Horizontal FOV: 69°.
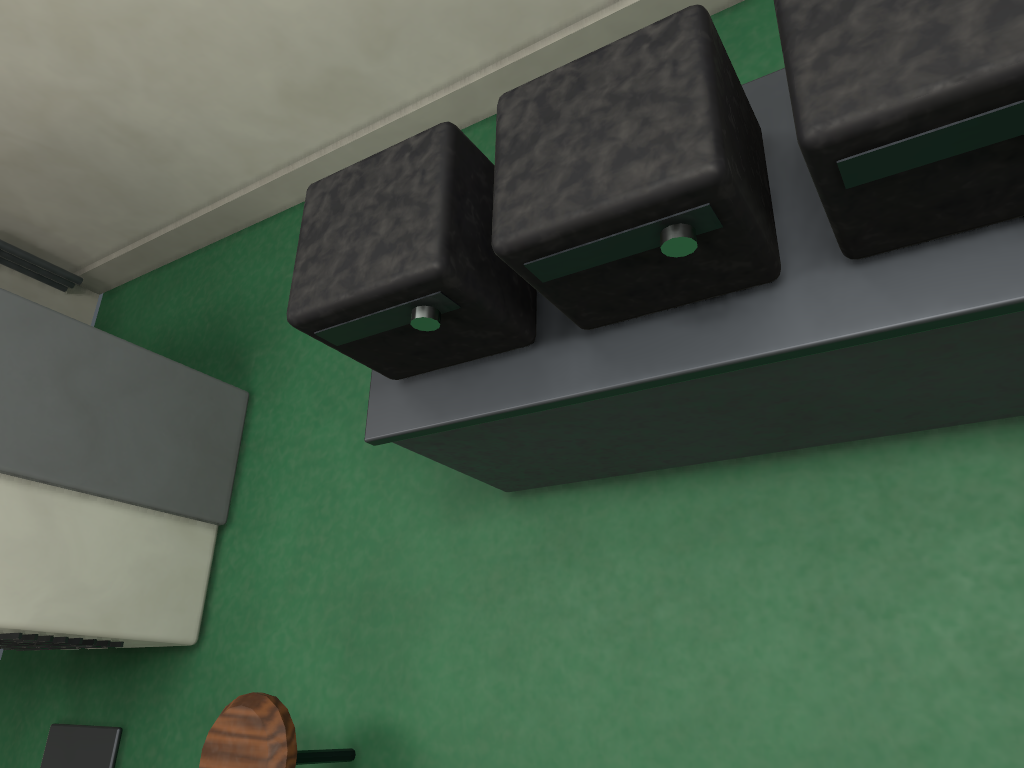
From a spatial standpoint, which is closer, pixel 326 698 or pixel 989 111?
pixel 989 111

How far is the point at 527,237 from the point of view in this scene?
4.897 feet

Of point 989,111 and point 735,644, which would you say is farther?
point 735,644

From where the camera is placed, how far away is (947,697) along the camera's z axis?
1.83m

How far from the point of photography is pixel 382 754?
104.37 inches

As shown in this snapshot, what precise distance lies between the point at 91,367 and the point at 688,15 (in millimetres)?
2814

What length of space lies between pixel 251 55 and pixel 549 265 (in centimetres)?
251.7

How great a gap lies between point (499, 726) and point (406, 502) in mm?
945

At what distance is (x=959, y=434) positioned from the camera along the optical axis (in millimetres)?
2017

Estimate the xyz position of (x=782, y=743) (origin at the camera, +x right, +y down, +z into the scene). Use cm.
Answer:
(72.6, 96.5, 198.6)

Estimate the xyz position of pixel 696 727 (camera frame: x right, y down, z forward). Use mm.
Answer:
(528, 982, 2116)

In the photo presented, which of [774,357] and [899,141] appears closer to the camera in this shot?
[899,141]

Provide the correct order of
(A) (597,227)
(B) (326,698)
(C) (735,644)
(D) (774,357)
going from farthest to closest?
(B) (326,698) > (C) (735,644) > (D) (774,357) > (A) (597,227)

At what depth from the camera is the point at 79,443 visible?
3.05 m

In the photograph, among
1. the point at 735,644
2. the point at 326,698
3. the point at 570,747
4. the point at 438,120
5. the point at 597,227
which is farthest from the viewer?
the point at 438,120

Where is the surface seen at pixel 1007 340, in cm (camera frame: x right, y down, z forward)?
(104.1, -9.1, 155.4)

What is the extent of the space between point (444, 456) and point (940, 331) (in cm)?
141.9

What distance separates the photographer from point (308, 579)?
10.357 ft

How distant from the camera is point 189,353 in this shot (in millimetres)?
4326

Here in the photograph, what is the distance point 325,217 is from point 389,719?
5.989ft

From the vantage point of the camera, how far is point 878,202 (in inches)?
53.16

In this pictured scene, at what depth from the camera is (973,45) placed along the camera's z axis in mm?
1116

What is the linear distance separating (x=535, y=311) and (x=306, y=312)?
22.79 inches
